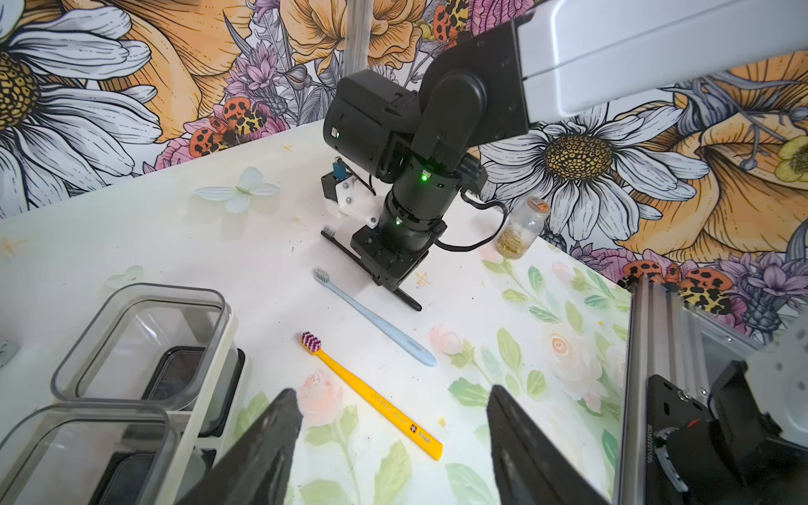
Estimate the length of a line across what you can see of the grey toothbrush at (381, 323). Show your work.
Actual span ≈ 18.9 cm
Edge pixels: (314, 271), (435, 365)
Apparent span = √((435 − 314)² + (365 − 271)²) = 153 px
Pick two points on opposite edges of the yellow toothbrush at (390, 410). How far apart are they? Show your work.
Actual span ≈ 17.8 cm
Edge pixels: (302, 336), (441, 454)
Apparent span = √((441 − 302)² + (454 − 336)²) = 182 px
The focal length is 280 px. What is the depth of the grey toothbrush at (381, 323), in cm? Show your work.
Depth = focal length × actual span ÷ apparent span = 280 × 18.9 ÷ 153 = 34.6 cm
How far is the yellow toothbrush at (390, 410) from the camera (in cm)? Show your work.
Depth = focal length × actual span ÷ apparent span = 280 × 17.8 ÷ 182 = 27.4 cm
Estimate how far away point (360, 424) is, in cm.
28.0
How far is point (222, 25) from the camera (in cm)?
43.9
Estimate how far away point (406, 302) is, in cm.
38.4
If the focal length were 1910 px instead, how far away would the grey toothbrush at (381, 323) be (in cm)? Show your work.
Depth = focal length × actual span ÷ apparent span = 1910 × 18.9 ÷ 153 = 235.9 cm
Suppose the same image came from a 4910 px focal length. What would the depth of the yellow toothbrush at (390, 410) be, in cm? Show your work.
Depth = focal length × actual span ÷ apparent span = 4910 × 17.8 ÷ 182 = 480.2 cm
